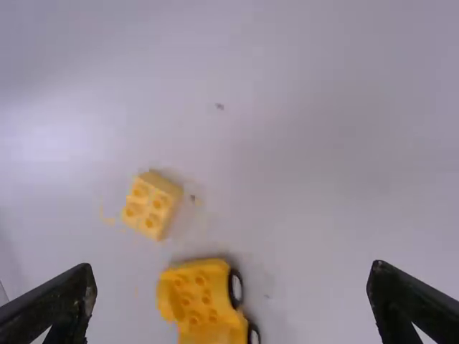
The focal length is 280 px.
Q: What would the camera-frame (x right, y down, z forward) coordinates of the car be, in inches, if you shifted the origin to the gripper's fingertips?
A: (-0.8, 2.1, 4.0)
